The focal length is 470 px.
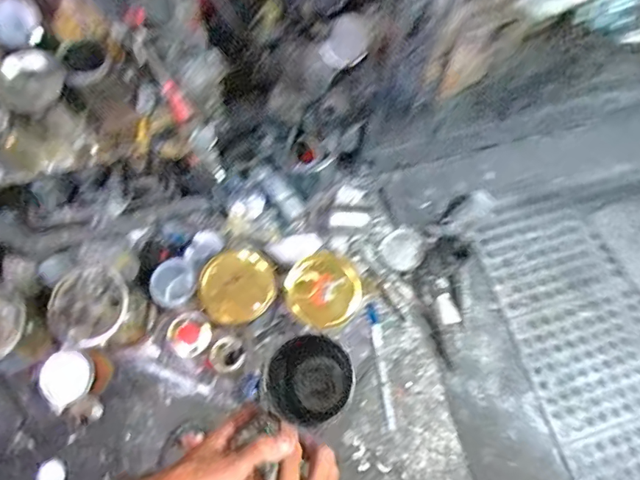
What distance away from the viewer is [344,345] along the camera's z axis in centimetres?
118.5

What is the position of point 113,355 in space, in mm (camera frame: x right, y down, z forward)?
(-512, 287, 1169)

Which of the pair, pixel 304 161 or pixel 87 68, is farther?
pixel 304 161

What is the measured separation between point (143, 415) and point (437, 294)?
0.773 meters

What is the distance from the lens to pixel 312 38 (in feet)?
3.217

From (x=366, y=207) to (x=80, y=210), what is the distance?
0.702 meters

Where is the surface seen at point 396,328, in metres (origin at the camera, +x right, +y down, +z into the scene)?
(0.196, 0.225, 1.197)

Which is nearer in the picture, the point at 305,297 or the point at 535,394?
the point at 305,297

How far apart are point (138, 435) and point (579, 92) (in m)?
1.332

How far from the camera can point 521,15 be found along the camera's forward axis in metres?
0.423

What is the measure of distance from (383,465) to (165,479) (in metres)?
0.831

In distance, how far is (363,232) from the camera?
125.4cm

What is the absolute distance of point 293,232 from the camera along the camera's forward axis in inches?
49.18

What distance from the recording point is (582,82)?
1.082m

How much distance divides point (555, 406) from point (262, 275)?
78.7 cm

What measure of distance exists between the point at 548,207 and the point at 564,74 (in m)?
0.394

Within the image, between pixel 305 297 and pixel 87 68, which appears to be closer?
pixel 87 68

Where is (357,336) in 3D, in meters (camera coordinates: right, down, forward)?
(0.096, 0.242, 1.192)

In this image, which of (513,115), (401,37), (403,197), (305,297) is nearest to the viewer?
(401,37)

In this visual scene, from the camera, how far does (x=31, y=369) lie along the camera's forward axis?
112.6cm

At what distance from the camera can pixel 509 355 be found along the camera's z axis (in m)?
1.188

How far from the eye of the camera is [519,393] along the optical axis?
1.166m

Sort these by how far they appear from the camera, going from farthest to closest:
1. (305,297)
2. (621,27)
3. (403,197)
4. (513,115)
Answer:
(403,197)
(513,115)
(305,297)
(621,27)
